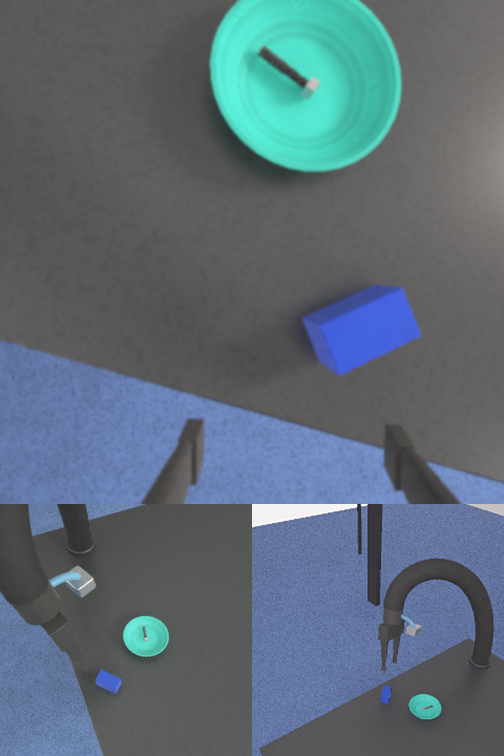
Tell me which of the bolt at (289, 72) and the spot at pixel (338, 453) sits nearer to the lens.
bolt at (289, 72)
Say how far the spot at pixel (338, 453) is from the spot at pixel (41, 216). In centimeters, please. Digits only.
102.7
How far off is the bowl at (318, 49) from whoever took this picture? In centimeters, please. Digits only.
26.9
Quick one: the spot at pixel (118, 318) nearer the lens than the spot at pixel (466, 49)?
yes
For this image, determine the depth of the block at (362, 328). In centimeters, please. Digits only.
23.3
